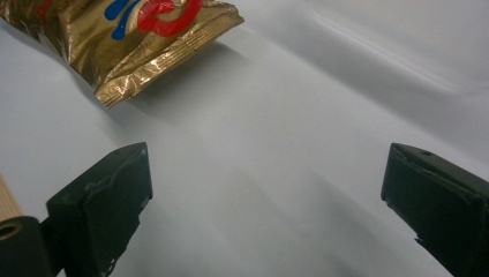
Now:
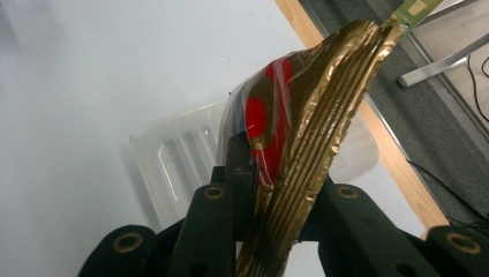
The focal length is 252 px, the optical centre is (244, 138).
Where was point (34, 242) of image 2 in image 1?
[194, 190]
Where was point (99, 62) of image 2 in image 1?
out of view
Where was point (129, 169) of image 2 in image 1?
[286, 44]
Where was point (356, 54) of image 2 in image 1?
moved
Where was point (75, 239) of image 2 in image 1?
[263, 163]
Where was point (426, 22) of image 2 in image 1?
out of view
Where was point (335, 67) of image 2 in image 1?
moved
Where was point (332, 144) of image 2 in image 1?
moved
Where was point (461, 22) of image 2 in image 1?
out of view
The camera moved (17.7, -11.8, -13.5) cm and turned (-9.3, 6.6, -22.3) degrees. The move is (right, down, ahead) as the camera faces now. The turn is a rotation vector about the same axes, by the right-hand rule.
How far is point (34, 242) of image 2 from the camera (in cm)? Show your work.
Same point in image 1: (194, 190)
Lens distortion: small
Corrected for the turn = (194, 190) rotated by (9.3, -6.6, 22.3) degrees = (156, 122)
Disparity in x = 156 - 34 = 122 px
Pixels from centre = 156 - 244 = -88 px
Depth = (focal length × move right - pixels from centre × move ahead) / disparity = (252 × 17.7 - (-88) × (-13.5)) / 122 = (4460.4 - 1188) / 122 = 3272.4 / 122 = 26.8 cm
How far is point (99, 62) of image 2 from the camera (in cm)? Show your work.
Same point in image 1: out of view, so can't triangulate
Estimated depth ≈ 33.6 cm
